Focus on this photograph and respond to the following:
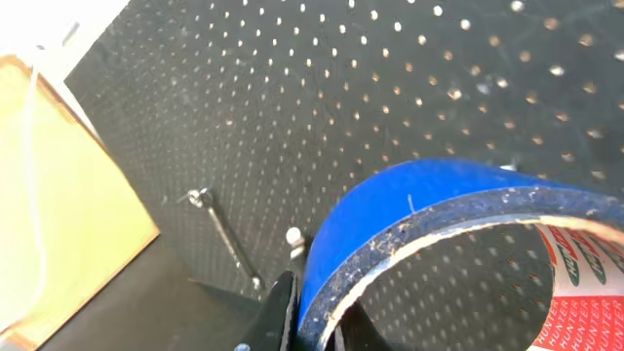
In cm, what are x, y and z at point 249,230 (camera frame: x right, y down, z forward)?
(-8.7, 7.4, 45.8)

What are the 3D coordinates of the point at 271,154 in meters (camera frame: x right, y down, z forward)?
(-0.042, -0.026, 0.348)

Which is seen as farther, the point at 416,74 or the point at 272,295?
the point at 416,74

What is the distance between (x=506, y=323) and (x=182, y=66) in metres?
0.413

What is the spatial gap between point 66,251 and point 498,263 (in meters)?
0.954

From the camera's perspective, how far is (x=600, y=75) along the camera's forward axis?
16.5 centimetres

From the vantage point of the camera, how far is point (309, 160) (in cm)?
31.9

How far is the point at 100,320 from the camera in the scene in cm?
79.8

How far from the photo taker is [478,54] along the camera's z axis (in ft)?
0.628

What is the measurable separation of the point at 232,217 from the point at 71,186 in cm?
59.1

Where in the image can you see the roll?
(409, 204)

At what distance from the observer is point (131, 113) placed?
48.2 centimetres

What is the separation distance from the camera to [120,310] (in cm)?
79.3

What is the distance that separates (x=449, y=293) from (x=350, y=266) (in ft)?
0.906

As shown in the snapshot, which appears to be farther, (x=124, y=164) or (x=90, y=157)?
(x=90, y=157)

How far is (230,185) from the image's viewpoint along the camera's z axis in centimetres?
42.5

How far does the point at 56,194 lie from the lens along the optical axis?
2.547 feet

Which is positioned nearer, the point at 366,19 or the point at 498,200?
the point at 498,200
